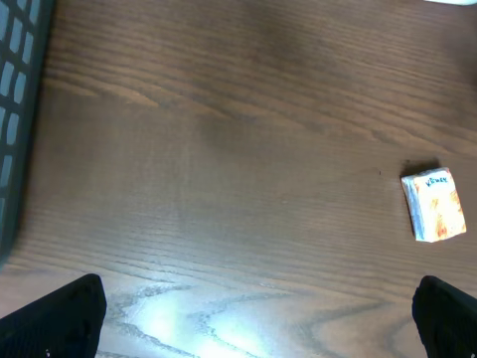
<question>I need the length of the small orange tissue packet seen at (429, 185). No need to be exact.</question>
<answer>I'd put the small orange tissue packet seen at (429, 185) at 8 centimeters.</answer>
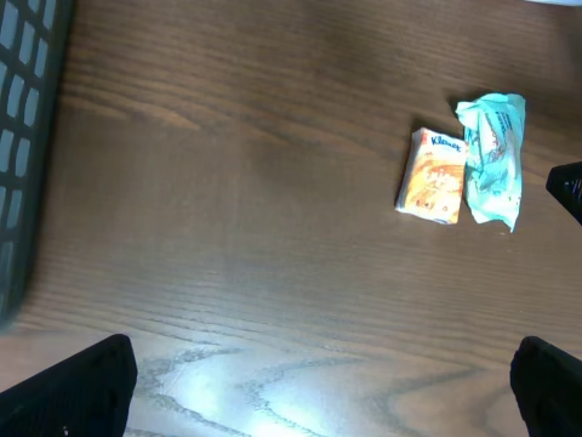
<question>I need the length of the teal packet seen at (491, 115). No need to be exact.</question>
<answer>I'd put the teal packet seen at (491, 115) at 11 centimeters.</answer>
